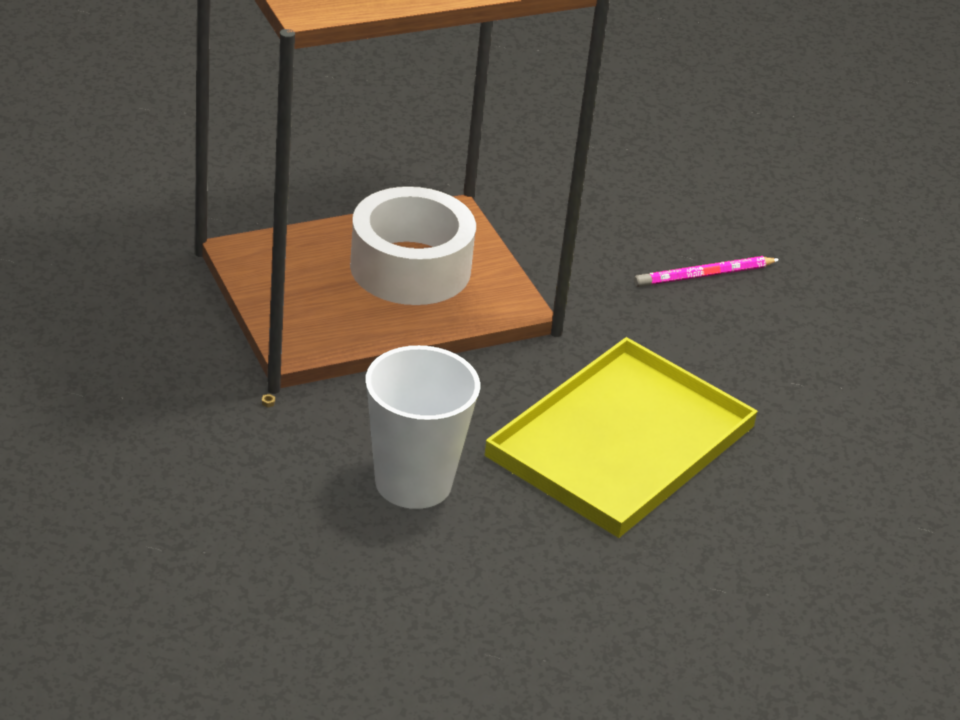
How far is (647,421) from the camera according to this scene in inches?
70.08

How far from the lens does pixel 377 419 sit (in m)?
1.632

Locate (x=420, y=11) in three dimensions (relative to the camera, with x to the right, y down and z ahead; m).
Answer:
(-0.043, -0.253, 1.607)

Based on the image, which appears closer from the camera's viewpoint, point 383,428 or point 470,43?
point 383,428

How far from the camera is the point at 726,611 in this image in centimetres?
162.4

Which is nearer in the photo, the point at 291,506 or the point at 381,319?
the point at 291,506

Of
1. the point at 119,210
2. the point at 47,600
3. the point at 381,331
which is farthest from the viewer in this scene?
the point at 119,210

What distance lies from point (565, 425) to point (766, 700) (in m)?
0.310

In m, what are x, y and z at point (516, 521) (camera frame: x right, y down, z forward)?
(0.028, 0.122, 1.679)

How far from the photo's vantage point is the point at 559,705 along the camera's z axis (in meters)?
1.538

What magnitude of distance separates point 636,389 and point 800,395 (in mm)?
138

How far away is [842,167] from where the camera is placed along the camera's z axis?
210.2 centimetres

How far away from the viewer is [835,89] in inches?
87.06

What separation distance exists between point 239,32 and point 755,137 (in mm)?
519

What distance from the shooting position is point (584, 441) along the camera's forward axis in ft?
5.754

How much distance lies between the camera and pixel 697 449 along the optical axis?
1759mm

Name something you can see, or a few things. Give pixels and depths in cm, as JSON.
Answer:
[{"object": "cup", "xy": [414, 441], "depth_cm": 162.6}]

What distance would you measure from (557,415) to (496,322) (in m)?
0.113
